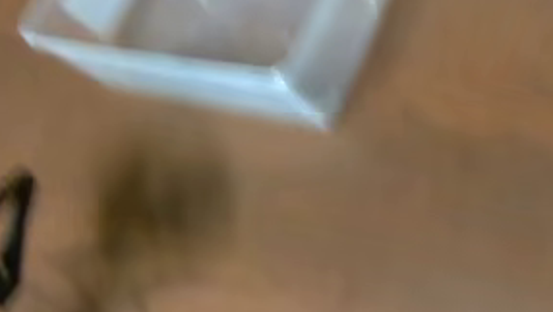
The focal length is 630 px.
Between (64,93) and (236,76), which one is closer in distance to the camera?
(236,76)

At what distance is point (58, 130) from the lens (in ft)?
2.390

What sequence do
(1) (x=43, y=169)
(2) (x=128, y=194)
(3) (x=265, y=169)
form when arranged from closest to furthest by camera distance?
(3) (x=265, y=169), (2) (x=128, y=194), (1) (x=43, y=169)

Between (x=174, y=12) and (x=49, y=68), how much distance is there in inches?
6.66

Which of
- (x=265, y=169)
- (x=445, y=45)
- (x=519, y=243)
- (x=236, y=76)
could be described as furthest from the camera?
(x=265, y=169)

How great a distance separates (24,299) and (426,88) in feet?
1.406

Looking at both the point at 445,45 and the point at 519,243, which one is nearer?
the point at 519,243

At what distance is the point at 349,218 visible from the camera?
511 millimetres

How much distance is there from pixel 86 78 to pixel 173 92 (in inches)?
5.65

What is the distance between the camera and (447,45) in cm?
53.5

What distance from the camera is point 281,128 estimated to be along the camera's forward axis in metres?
0.584

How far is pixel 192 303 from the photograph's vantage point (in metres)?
0.550

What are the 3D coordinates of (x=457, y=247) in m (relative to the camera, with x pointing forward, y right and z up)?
(0.454, 0.135, -0.068)

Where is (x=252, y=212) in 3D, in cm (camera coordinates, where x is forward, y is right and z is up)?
(56.1, -1.9, -4.9)

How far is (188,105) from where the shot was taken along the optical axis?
653 millimetres

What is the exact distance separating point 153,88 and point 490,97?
0.333m

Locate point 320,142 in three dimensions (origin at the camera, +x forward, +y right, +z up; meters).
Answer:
(0.557, 0.040, 0.012)

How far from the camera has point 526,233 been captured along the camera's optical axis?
0.432 m

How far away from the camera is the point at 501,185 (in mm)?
457

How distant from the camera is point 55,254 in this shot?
0.653 m

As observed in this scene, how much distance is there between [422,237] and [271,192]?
0.483 feet

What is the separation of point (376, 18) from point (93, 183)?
0.323 metres

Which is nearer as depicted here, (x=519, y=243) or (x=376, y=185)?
(x=519, y=243)
